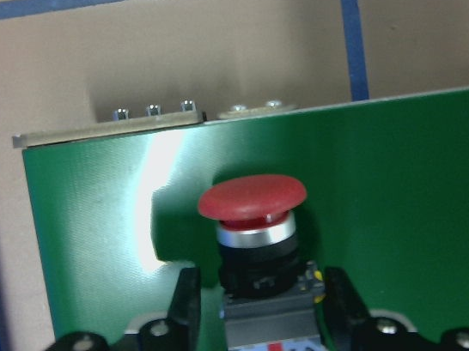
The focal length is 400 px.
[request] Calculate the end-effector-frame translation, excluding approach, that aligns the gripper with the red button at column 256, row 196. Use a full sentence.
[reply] Pointing the fingers straight at the red button at column 256, row 196 calls for a shift of 1 centimeter to the left and 4 centimeters up.
